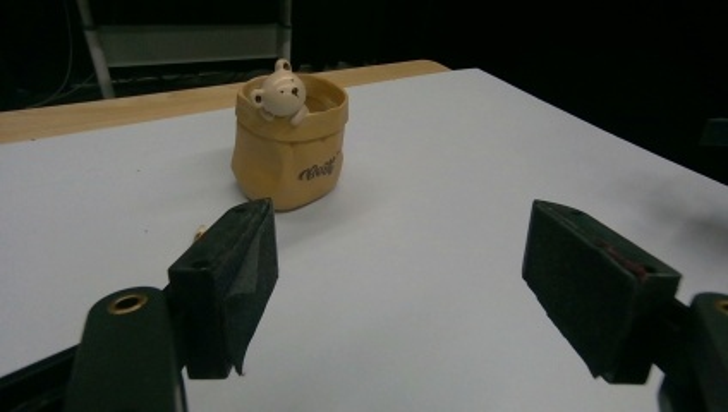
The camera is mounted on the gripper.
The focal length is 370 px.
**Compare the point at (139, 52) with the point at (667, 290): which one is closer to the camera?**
Between the point at (139, 52) and the point at (667, 290), the one more in the foreground is the point at (667, 290).

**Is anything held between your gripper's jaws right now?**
No, they're open and empty.

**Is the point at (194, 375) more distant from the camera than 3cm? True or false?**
true

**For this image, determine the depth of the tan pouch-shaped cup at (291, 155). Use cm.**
The tan pouch-shaped cup at (291, 155) sits 25.0cm from the camera.

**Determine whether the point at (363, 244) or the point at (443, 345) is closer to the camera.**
Of the two, the point at (363, 244) and the point at (443, 345), the one nearest the camera is the point at (443, 345).

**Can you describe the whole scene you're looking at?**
A white surface with a light wood-coloured strip along its far side fills most of the view, and a tan sack-shaped container with a small bear-like figure at its rim stands on it. Dark gripper jaws show at the left and right. The background is mostly dark, with part of a pale frame at the upper left.

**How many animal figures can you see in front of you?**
Just one.

